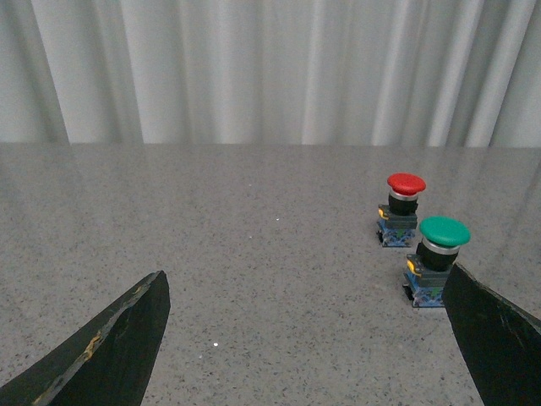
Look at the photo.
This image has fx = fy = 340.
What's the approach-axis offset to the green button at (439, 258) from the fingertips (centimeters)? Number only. 13.7
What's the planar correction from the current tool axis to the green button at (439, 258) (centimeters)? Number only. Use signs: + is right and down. [12.8, 10.2]
